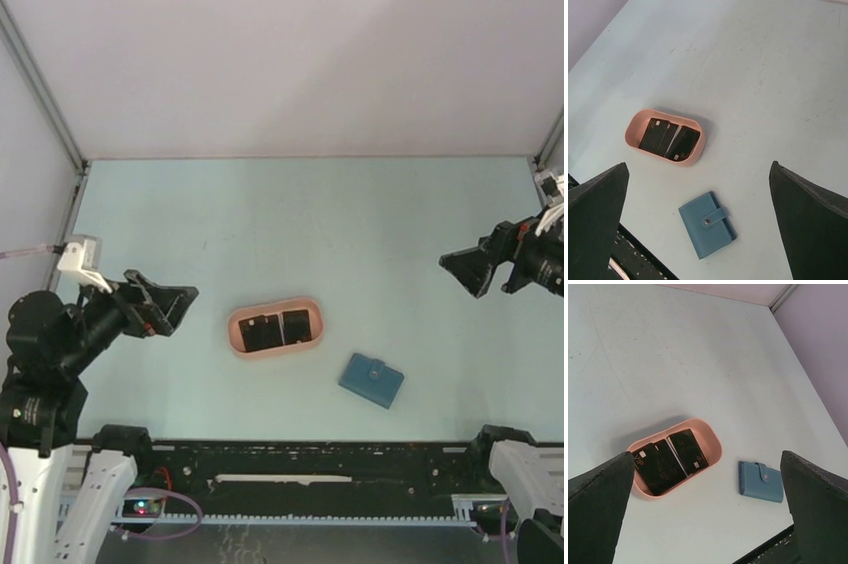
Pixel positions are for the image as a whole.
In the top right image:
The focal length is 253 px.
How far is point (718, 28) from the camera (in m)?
0.69
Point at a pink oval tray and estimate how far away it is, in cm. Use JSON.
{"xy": [632, 133], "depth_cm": 60.7}
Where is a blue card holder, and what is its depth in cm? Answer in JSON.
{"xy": [706, 223], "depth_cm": 47.2}
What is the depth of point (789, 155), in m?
0.49
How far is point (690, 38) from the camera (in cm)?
70.7
